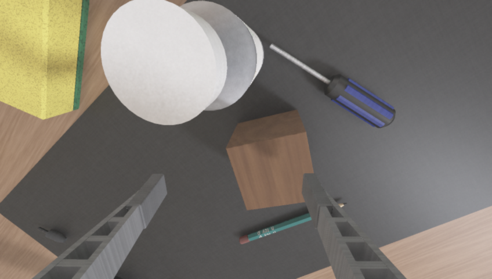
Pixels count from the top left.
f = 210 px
Report the depth value at the sponge at x=42, y=54. Report lengths in cm. 15 centimetres
How far to the side of the end effector does the pencil at x=277, y=227 lie in cm? right by 4 centimetres
What horizontal-and-vertical displacement aligns the gripper with the screwdriver at x=350, y=96 in cm? right by 8 centimetres; up by 4 centimetres
How far ahead along the tool axis is the pencil at x=277, y=227 from the TCP in cm? 7 centimetres
how much do we shift the wrist sideways to center the fingers on the sponge at x=42, y=54
Report lengths in cm. left by 14 centimetres
Which one's nearer to the gripper jaws — the block at x=270, y=160 or the bottle at x=178, y=58? the block
sideways + vertical offset from gripper axis to the surface at x=187, y=265
Report lengths in cm. left by 7 centimetres; down by 18 centimetres
